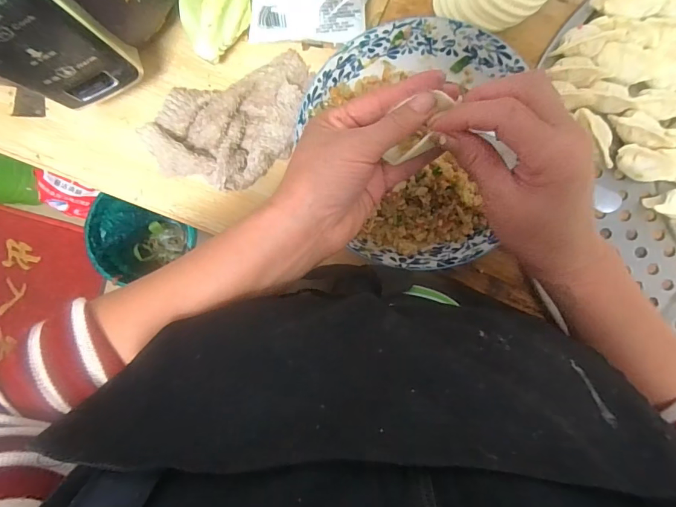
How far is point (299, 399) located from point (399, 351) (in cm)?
5.5

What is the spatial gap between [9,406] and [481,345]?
0.823 feet

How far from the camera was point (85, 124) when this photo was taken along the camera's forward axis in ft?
1.38

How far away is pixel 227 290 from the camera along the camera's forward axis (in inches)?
9.93

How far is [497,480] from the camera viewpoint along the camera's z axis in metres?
0.15

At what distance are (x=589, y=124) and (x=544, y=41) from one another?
0.283ft

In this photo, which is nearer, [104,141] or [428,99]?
[428,99]

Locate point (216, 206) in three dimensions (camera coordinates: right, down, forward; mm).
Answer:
(-124, -48, 431)

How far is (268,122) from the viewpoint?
40.5 cm

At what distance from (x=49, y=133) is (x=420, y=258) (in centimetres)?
39.4

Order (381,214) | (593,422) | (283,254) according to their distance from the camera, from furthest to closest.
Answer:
(381,214) → (283,254) → (593,422)

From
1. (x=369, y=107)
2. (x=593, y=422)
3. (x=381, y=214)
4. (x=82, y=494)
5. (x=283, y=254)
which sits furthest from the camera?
(x=381, y=214)

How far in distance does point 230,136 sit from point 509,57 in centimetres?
24.5

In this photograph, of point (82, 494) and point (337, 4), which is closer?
point (82, 494)

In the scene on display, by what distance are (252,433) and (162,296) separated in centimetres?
11.4

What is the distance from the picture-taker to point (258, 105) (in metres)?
0.41

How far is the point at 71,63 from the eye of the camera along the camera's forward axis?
31.3 centimetres

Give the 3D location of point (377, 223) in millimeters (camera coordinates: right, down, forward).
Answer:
(33, -26, 371)

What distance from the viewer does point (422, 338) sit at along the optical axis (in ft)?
0.71

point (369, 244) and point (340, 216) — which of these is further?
point (369, 244)

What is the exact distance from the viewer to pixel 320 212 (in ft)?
0.82

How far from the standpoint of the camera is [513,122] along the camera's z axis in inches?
9.51

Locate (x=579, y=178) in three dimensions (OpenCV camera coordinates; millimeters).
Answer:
(130, -41, 245)
